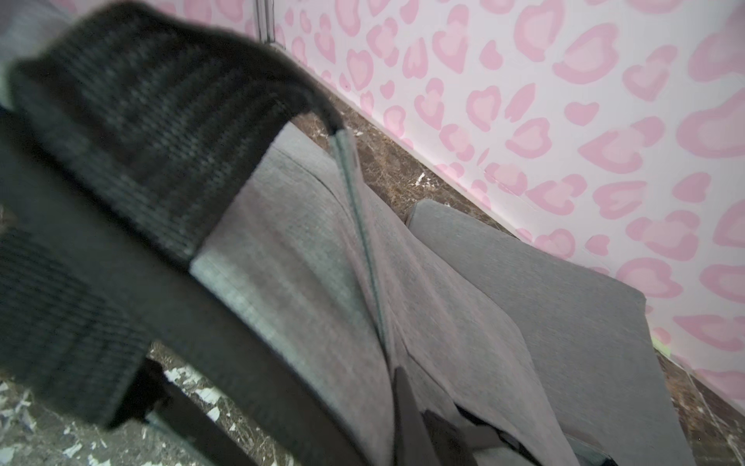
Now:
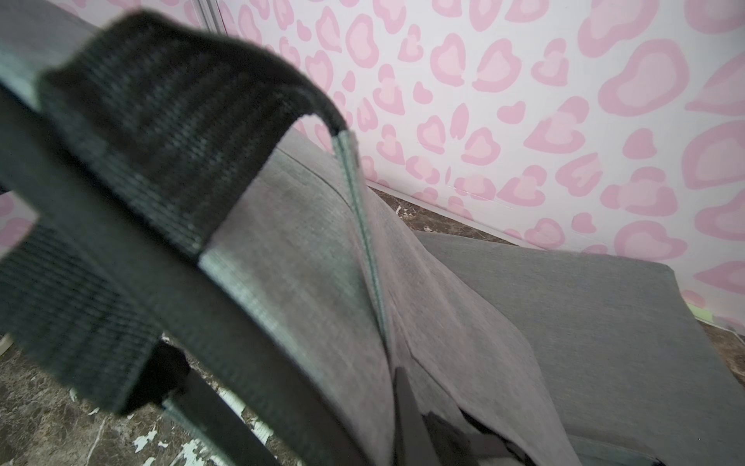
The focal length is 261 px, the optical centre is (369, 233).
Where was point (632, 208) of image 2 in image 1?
[652, 244]
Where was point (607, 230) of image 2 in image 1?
[617, 257]
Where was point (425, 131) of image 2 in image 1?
[477, 101]
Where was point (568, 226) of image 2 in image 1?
[582, 243]
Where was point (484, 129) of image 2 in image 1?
[543, 120]
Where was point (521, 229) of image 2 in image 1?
[534, 233]
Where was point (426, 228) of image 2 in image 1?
[446, 205]
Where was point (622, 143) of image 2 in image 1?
[677, 180]
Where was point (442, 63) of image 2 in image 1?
[529, 27]
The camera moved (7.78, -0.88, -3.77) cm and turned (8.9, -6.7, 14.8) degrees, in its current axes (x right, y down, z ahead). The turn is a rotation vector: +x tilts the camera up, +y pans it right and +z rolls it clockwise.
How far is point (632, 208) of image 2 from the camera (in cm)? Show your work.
Match in image 1: (652, 244)
Lens distortion: small
With the camera's turn undone = (652, 244) rotated by (-8.9, 6.7, -14.8) degrees = (724, 201)
Shift in x = 724 - 632 = 92 px
Pixels from centre = 724 - 369 = 355 px
Depth = (focal length * move right - pixels from centre * move ahead) / shift = (261 * 7.78 - 355 * (-3.77)) / 92 = (2030.58 - (-1338.35)) / 92 = 3368.93 / 92 = 36.6 cm
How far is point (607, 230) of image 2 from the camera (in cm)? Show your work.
Match in image 1: (617, 257)
Lens distortion: small
With the camera's turn undone = (617, 257) rotated by (-8.9, 6.7, -14.8) degrees = (688, 226)
Shift in x = 688 - 607 = 81 px
Pixels from centre = 688 - 369 = 319 px
Depth = (focal length * move right - pixels from centre * move ahead) / shift = (261 * 7.78 - 319 * (-3.77)) / 81 = (2030.58 - (-1202.63)) / 81 = 3233.21 / 81 = 39.9 cm
